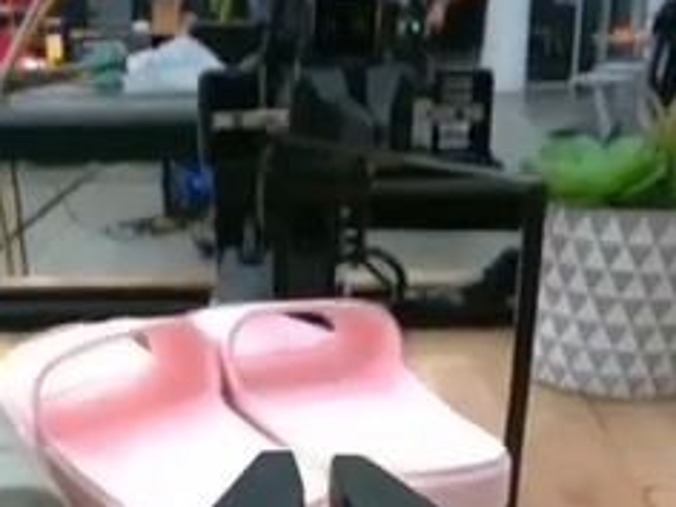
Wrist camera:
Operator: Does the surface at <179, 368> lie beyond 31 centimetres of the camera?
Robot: yes
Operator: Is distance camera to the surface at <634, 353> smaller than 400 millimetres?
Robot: no
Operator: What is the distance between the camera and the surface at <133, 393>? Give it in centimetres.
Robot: 42.0
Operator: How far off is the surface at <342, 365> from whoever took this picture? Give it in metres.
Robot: 0.472
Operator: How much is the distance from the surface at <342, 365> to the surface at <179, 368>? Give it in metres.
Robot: 0.086
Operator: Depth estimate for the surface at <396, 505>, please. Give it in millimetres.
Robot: 89
